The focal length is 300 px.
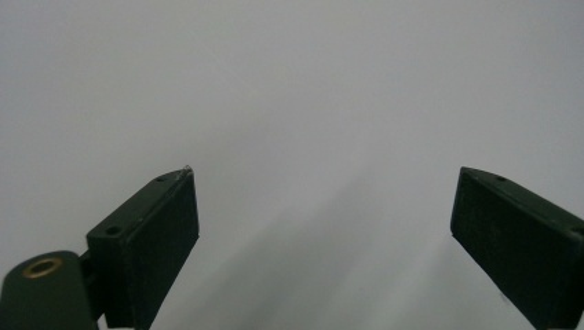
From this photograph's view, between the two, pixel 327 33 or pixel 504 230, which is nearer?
pixel 504 230

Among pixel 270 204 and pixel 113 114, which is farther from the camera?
pixel 113 114

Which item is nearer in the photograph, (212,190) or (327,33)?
(212,190)

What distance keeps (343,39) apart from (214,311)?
197 mm

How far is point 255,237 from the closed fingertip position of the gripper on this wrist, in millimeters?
46

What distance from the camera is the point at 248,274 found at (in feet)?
0.427

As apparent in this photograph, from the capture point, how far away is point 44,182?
0.511 feet

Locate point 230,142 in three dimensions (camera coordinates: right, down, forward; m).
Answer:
(-0.035, -0.013, 0.170)

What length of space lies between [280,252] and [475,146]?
124 millimetres

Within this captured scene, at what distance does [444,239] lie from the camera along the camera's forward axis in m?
0.138

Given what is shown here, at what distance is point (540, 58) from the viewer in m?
0.209

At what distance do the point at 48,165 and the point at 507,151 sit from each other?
0.253 metres

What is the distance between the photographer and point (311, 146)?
0.168 meters

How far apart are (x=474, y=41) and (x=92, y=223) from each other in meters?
0.271

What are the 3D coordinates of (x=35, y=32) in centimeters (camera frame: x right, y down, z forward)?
(-19.7, -10.2, 22.8)

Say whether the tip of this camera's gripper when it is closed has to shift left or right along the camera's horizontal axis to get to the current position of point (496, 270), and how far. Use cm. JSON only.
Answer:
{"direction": "right", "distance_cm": 4.5}

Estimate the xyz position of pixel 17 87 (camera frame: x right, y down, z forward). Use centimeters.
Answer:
(-18.1, -5.1, 19.5)

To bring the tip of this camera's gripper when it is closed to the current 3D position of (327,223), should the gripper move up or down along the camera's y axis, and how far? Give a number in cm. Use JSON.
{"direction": "down", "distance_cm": 2.0}

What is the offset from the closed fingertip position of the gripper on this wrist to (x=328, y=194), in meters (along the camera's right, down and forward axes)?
(0.009, 0.007, 0.038)

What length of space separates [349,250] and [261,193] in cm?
5.1

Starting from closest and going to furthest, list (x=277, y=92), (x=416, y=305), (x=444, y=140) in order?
(x=416, y=305), (x=444, y=140), (x=277, y=92)

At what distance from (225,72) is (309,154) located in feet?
0.288

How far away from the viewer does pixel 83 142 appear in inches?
6.70

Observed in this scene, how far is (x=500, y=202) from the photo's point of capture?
77 mm

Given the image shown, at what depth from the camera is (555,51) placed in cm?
21.3

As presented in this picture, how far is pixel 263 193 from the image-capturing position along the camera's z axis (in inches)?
5.98

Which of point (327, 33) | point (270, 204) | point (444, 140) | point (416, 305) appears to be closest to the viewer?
point (416, 305)
